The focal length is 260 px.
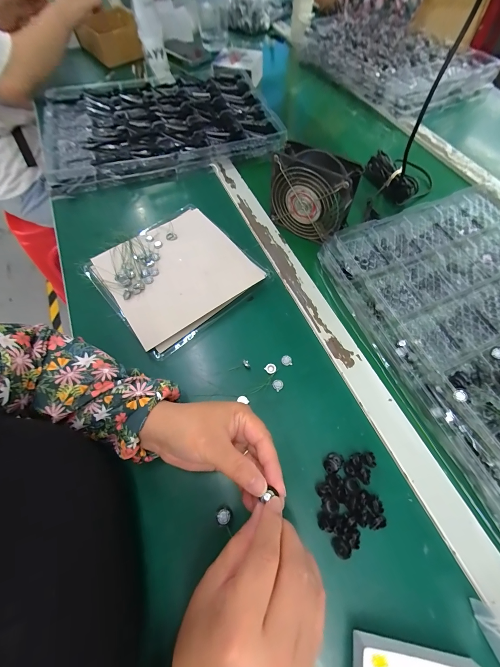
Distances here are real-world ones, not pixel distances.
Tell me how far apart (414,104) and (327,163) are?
0.48m

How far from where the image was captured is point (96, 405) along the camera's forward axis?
24.6cm

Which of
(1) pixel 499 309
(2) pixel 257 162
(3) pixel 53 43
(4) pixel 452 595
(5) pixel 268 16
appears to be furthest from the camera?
(5) pixel 268 16

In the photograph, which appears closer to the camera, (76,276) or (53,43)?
(76,276)

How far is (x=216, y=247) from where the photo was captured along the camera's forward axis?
394 millimetres

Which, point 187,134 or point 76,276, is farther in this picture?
point 187,134

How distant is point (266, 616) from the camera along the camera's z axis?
0.462 feet

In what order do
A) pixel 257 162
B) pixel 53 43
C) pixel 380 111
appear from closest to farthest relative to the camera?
1. pixel 257 162
2. pixel 380 111
3. pixel 53 43

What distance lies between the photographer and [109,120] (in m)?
0.56

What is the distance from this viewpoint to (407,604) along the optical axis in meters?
0.24

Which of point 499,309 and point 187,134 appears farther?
point 187,134

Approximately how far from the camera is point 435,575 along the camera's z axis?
0.24m

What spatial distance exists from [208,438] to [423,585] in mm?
242

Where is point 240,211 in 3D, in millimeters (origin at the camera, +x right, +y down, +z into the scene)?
(-17, -220, 475)

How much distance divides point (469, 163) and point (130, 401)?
0.76 m

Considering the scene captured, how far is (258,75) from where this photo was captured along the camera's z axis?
72.1 cm

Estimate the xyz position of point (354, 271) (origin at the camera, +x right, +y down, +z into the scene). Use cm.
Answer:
(15.2, -9.1, 38.6)

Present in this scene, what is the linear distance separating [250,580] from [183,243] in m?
0.39

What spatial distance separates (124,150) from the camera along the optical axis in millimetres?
496

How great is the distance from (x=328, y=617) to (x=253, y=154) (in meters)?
0.68

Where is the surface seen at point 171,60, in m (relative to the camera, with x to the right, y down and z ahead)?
(-0.236, -0.823, 0.798)

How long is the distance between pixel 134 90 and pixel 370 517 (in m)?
0.92

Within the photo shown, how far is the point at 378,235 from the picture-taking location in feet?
1.28
